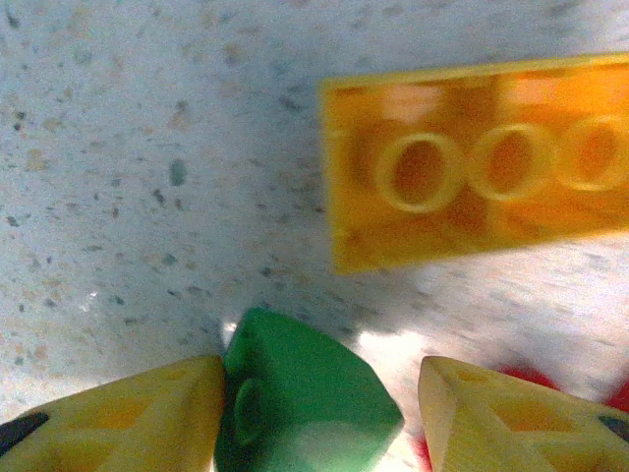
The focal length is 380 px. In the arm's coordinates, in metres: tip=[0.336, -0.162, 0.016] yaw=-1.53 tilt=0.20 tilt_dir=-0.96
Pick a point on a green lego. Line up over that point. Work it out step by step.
Green lego: pixel (300, 394)
Going straight down, the gripper lands at: (319, 376)
Offset right in the image ≈ -0.006 m
Offset up in the image ≈ 0.006 m (measured in the arm's xy plane; from this camera angle, the point appears below the landing spot)
Image right, in the arm's axes = (cos(yaw), sin(yaw)) = (cos(-1.53), sin(-1.53)) = (0.041, -0.999)
Image up, in the arm's axes = (-sin(yaw), cos(yaw)) = (0.999, 0.041)
Move = offset right × image right + offset up × image up = -0.006 × (0.041, -0.999) + 0.006 × (0.999, 0.041) = (0.006, 0.006) m
Target = tip + move = (0.336, -0.162) + (0.006, 0.006) = (0.342, -0.156) m
Length of the move = √(0.006² + 0.006²) = 0.008 m
Lined up before moving (within 0.02 m)? 0.008 < 0.02, so yes
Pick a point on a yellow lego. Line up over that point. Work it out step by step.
Yellow lego: pixel (472, 167)
Going straight down, the gripper lands at: (319, 376)
Offset right in the image ≈ 0.023 m
Offset up in the image ≈ 0.053 m
Image right, in the arm's axes = (cos(yaw), sin(yaw)) = (cos(-1.53), sin(-1.53)) = (0.041, -0.999)
Image up, in the arm's axes = (-sin(yaw), cos(yaw)) = (0.999, 0.041)
Move = offset right × image right + offset up × image up = 0.023 × (0.041, -0.999) + 0.053 × (0.999, 0.041) = (0.054, -0.021) m
Target = tip + move = (0.336, -0.162) + (0.054, -0.021) = (0.390, -0.183) m
Length of the move = √(0.054² + (-0.021)²) = 0.058 m
Lined up before moving (within 0.02 m)? 0.058 ≥ 0.02, so no
